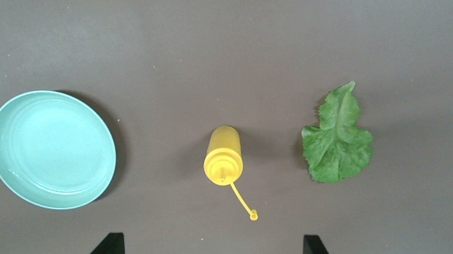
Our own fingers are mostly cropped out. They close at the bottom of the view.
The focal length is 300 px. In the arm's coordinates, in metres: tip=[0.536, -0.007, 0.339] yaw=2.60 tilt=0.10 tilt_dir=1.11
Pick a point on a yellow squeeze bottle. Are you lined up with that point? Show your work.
Yellow squeeze bottle: at (223, 165)
Where the gripper would land: (226, 123)
Error right in the picture ≈ -0.001 m
Error up in the picture ≈ -0.019 m
Picture right, in the arm's axes = (cos(yaw), sin(yaw)) = (cos(2.60), sin(2.60)) = (-0.857, 0.516)
Picture up, in the arm's axes = (-sin(yaw), cos(yaw)) = (-0.516, -0.857)
Move = error right × picture right + error up × picture up = -0.001 × (-0.857, 0.516) + (-0.019) × (-0.516, -0.857) = (0.011, 0.016) m
Target = tip + move = (0.536, -0.007) + (0.011, 0.016) = (0.547, 0.009) m
Length of the move = √(0.011² + 0.016²) = 0.019 m
Lined up (within 0.02 m)? 0.019 < 0.02, so yes
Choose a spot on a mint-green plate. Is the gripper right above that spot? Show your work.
Mint-green plate: at (52, 151)
Where the gripper would land: (226, 123)
Error right in the picture ≈ -0.288 m
Error up in the picture ≈ -0.041 m
Picture right, in the arm's axes = (cos(yaw), sin(yaw)) = (cos(2.60), sin(2.60)) = (-0.857, 0.516)
Picture up, in the arm's axes = (-sin(yaw), cos(yaw)) = (-0.516, -0.857)
Move = error right × picture right + error up × picture up = -0.288 × (-0.857, 0.516) + (-0.041) × (-0.516, -0.857) = (0.268, -0.113) m
Target = tip + move = (0.536, -0.007) + (0.268, -0.113) = (0.804, -0.120) m
Length of the move = √(0.268² + (-0.113)²) = 0.291 m
Lined up (within 0.02 m)? 0.291 ≥ 0.02, so no
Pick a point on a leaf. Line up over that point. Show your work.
Leaf: at (337, 149)
Where the gripper would land: (226, 123)
Error right in the picture ≈ 0.181 m
Error up in the picture ≈ -0.044 m
Picture right, in the arm's axes = (cos(yaw), sin(yaw)) = (cos(2.60), sin(2.60)) = (-0.857, 0.516)
Picture up, in the arm's axes = (-sin(yaw), cos(yaw)) = (-0.516, -0.857)
Move = error right × picture right + error up × picture up = 0.181 × (-0.857, 0.516) + (-0.044) × (-0.516, -0.857) = (-0.132, 0.131) m
Target = tip + move = (0.536, -0.007) + (-0.132, 0.131) = (0.404, 0.124) m
Length of the move = √((-0.132)² + 0.131²) = 0.186 m
Lined up before moving (within 0.02 m)? 0.186 ≥ 0.02, so no
